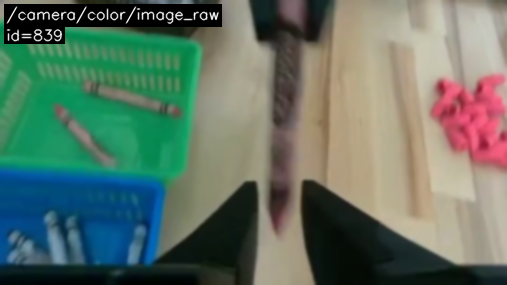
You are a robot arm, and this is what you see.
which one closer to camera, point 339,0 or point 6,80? point 6,80
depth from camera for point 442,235 27.5 cm
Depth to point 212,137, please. 28.8 cm
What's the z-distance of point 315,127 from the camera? 30.7 cm
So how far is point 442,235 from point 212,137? 20.4 cm
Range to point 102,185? 20.2 cm
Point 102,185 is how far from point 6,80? 13.1 cm
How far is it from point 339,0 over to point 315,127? 18.9 cm
